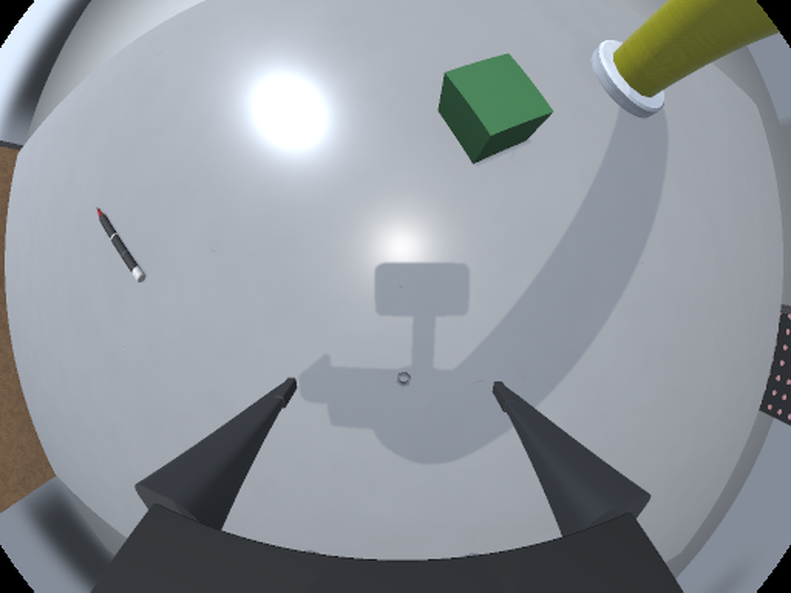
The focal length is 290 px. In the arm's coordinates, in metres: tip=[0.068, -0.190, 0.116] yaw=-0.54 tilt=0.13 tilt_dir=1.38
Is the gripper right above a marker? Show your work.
Marker: at (121, 247)
Where the gripper would land: (399, 351)
Gap right in the image ≈ -0.295 m
Gap up in the image ≈ 0.088 m
Image right, in the arm's axes = (cos(yaw), sin(yaw)) = (cos(-0.54), sin(-0.54)) = (0.858, -0.514)
Image up, in the arm's axes = (-sin(yaw), cos(yaw)) = (0.514, 0.858)
Move = gap right · image right + gap up · image up = -0.295 · (0.858, -0.514) + 0.088 · (0.514, 0.858) = (-0.208, 0.227) m
New position = tip + move = (0.068, -0.190) + (-0.208, 0.227) = (-0.140, 0.037) m
Length of the move = √((-0.208)² + 0.227²) = 0.308 m
Lined up (within 0.02 m)? 0.308 ≥ 0.02, so no
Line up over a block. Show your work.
Block: at (492, 105)
Where the gripper would land: (399, 351)
Gap right in the image ≈ 0.055 m
Gap up in the image ≈ 0.163 m
Image right, in the arm's axes = (cos(yaw), sin(yaw)) = (cos(-0.54), sin(-0.54)) = (0.858, -0.514)
Image up, in the arm's axes = (-sin(yaw), cos(yaw)) = (0.514, 0.858)
Move = gap right · image right + gap up · image up = 0.055 · (0.858, -0.514) + 0.163 · (0.514, 0.858) = (0.131, 0.112) m
New position = tip + move = (0.068, -0.190) + (0.131, 0.112) = (0.199, -0.078) m
Length of the move = √(0.131² + 0.112²) = 0.172 m
Lined up to begin with (within 0.02 m)? 0.172 ≥ 0.02, so no
